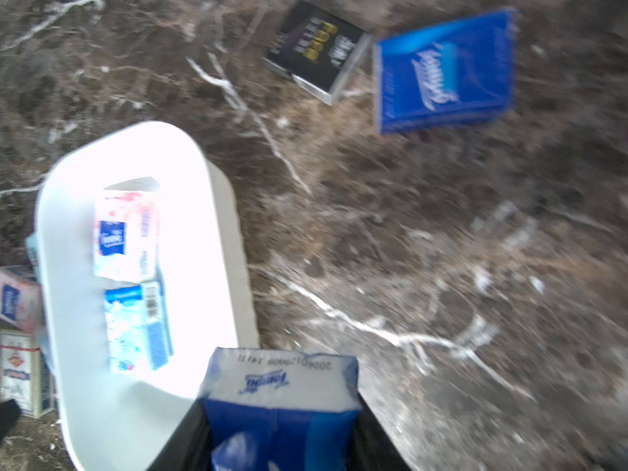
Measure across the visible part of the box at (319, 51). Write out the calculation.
Actual span ≈ 6.5 cm
Edges: (280, 27), (352, 71)
Apparent span = sqrt((352 - 280)^2 + (71 - 27)^2) = 84 px
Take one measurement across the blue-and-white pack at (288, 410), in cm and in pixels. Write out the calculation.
Actual span ≈ 3.9 cm
Edges: (204, 408), (358, 412)
Apparent span = sqrt((358 - 204)^2 + (412 - 408)^2) = 154 px
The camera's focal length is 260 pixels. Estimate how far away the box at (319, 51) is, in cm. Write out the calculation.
Distance = focal length * actual span / apparent span = 260 * 6.5 / 84 = 20.1 cm
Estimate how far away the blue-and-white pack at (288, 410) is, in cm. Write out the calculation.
Distance = focal length * actual span / apparent span = 260 * 3.9 / 154 = 6.6 cm
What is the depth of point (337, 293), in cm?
21.0
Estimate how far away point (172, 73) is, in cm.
25.6
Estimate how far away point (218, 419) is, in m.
0.069
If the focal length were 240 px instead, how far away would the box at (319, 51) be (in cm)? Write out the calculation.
Distance = focal length * actual span / apparent span = 240 * 6.5 / 84 = 18.6 cm
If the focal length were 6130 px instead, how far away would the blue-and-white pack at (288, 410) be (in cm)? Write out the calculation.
Distance = focal length * actual span / apparent span = 6130 * 3.9 / 154 = 155.2 cm
